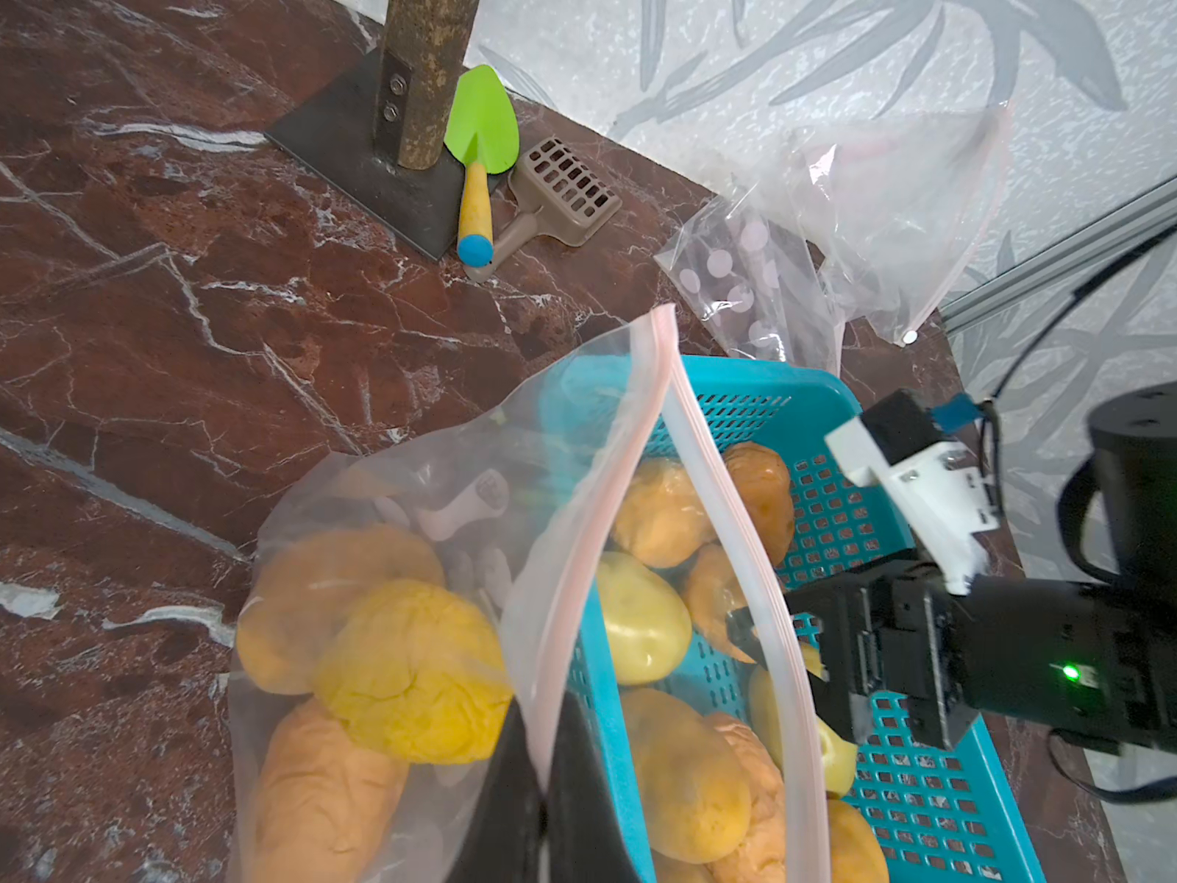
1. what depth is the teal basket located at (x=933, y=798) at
31.2cm
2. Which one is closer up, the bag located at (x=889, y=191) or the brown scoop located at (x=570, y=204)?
the brown scoop
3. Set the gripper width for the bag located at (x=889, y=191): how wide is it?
25.7cm
